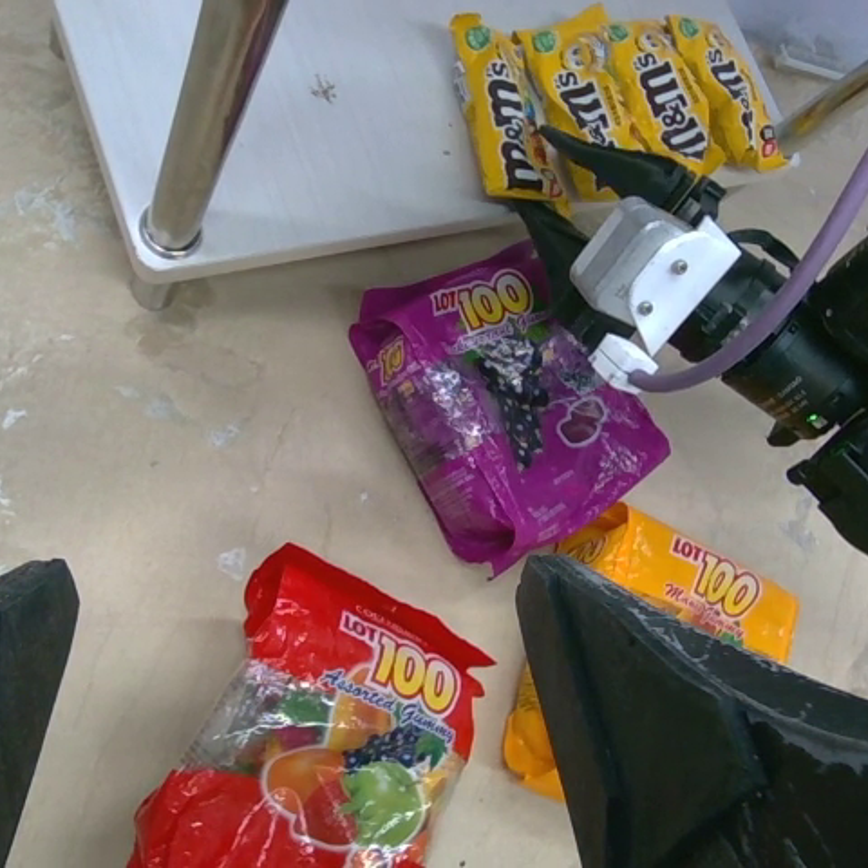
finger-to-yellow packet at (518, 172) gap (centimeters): 34.4
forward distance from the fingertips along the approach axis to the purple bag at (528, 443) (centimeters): 21.2
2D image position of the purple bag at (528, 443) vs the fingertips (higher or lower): higher
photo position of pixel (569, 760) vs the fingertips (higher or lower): lower
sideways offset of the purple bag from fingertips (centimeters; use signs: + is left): -11.3
